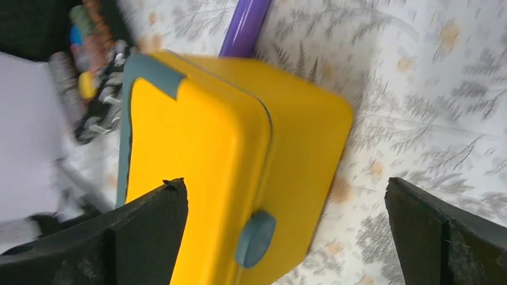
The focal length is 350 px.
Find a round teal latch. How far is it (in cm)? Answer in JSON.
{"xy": [260, 226], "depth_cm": 25.9}
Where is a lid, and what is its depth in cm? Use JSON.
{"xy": [196, 124], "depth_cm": 24.1}
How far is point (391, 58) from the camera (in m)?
0.30
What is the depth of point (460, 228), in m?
0.09
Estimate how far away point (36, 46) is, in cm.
74.3
